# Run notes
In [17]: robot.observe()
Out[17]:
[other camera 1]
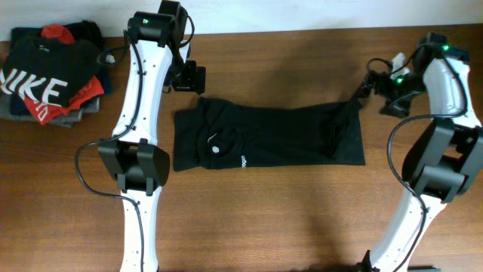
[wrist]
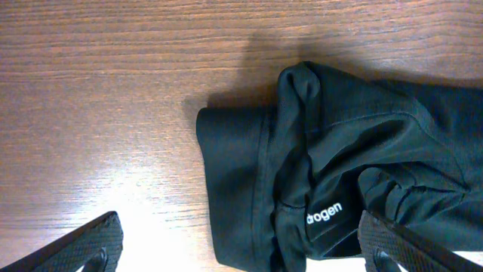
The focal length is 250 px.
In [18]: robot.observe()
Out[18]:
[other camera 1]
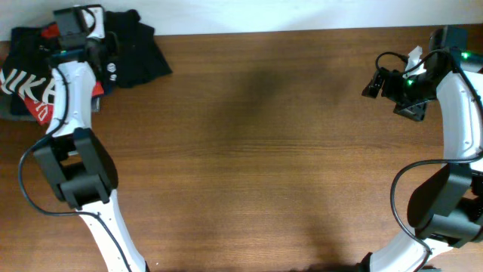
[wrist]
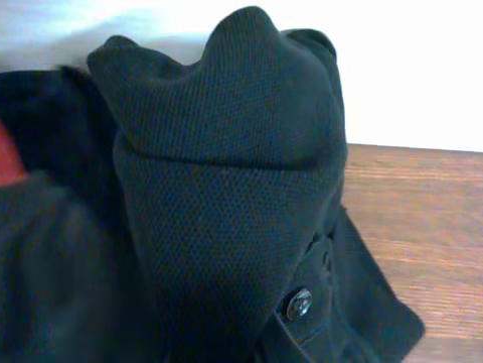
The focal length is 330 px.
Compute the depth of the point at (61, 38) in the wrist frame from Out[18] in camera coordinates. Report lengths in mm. 186 millimetres
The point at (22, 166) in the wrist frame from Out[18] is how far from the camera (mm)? 181 millimetres
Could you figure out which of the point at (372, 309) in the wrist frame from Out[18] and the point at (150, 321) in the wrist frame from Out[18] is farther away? The point at (372, 309) in the wrist frame from Out[18]
